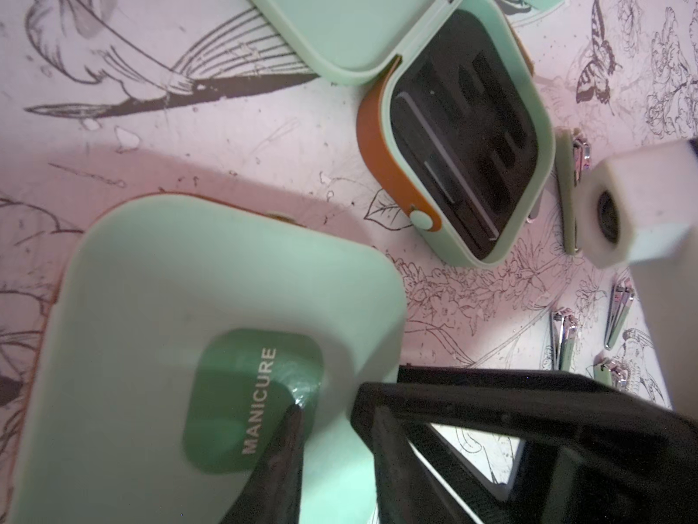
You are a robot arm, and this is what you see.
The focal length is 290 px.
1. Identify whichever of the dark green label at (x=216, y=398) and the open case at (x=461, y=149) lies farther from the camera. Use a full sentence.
When the dark green label at (x=216, y=398) and the open case at (x=461, y=149) are compared by camera distance, the farther is the open case.
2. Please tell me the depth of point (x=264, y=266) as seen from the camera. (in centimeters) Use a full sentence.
The range from the camera to point (x=264, y=266) is 8.7 cm.
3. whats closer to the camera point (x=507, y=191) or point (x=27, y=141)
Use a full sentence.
Between point (x=507, y=191) and point (x=27, y=141), the lens is nearest to point (x=27, y=141).
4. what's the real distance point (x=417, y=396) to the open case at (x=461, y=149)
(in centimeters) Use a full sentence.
A string stretched from point (x=417, y=396) to the open case at (x=461, y=149) would measure 11.4 cm.
